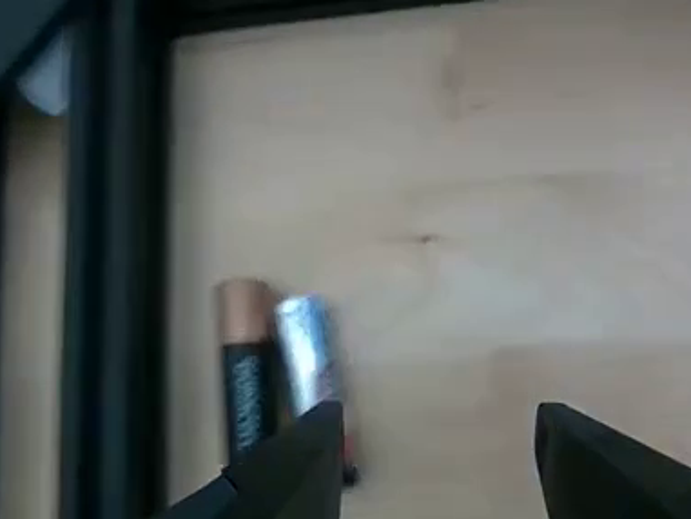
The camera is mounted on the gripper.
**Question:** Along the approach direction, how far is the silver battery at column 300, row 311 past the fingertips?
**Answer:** Close to 47 mm.

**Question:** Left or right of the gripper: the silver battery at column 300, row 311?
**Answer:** It's left for the silver battery at column 300, row 311.

